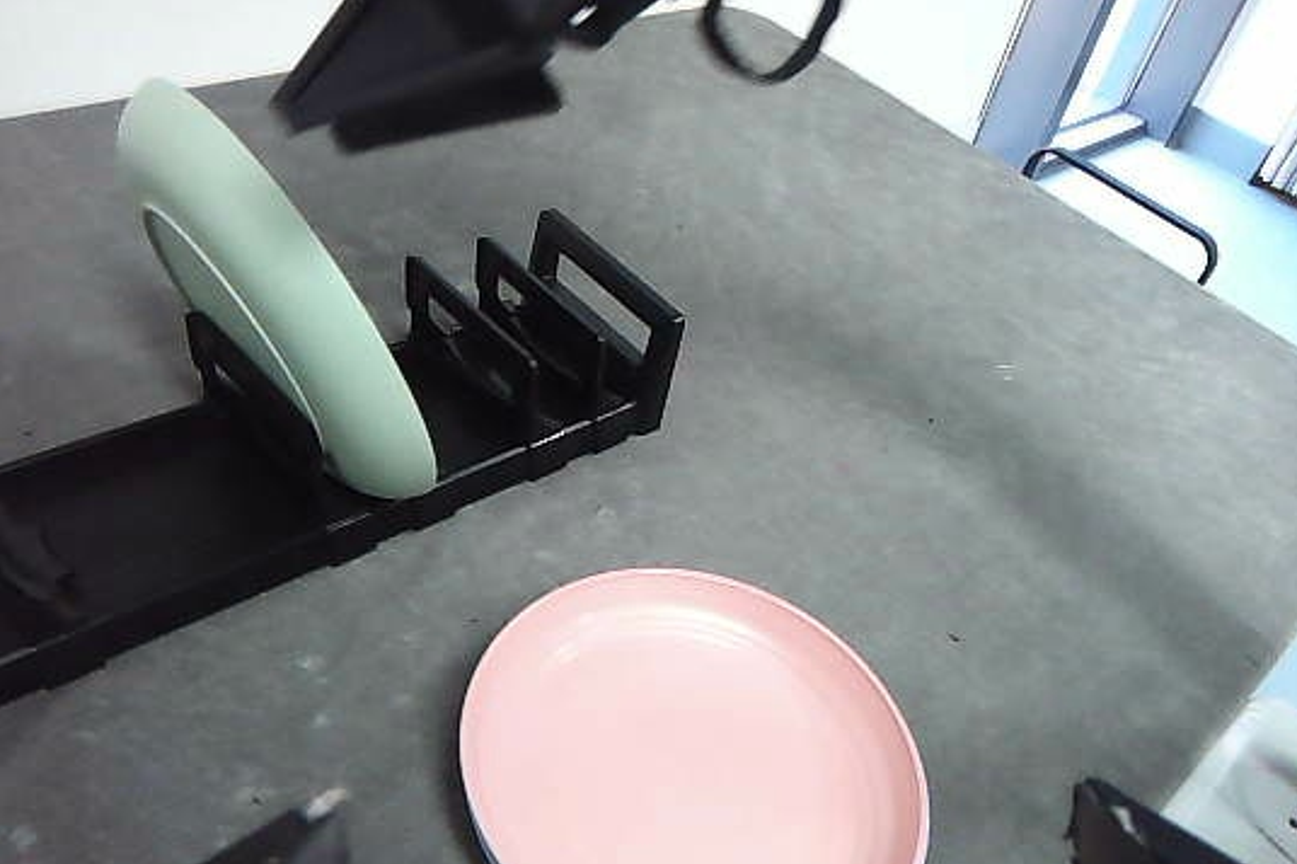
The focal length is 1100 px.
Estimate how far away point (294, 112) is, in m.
0.346
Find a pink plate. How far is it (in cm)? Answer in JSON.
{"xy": [698, 782], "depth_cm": 48.2}
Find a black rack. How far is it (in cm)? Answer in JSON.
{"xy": [73, 553], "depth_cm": 49.3}
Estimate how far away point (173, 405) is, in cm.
57.8
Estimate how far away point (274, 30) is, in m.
0.814
